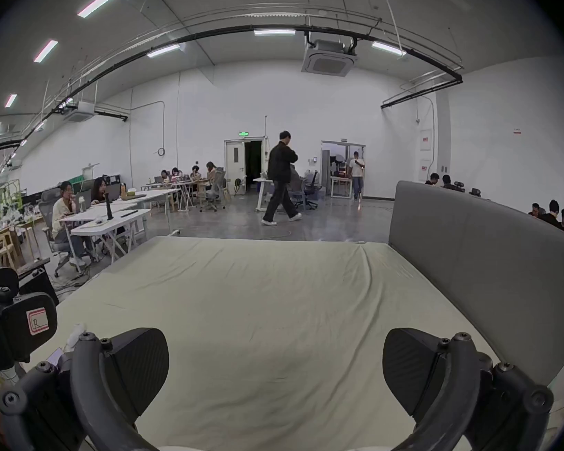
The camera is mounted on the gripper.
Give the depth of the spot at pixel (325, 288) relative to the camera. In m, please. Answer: 0.870 m from the camera.
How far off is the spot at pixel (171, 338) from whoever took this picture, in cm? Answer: It's roughly 53.2 cm from the lens.
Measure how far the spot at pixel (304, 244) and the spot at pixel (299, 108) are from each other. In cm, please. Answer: Approximately 654.4 cm.
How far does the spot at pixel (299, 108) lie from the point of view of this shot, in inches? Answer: Depth: 247.4 in.
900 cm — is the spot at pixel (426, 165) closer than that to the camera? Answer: Yes
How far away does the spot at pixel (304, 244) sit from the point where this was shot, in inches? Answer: The spot at pixel (304, 244) sits about 55.5 in away.
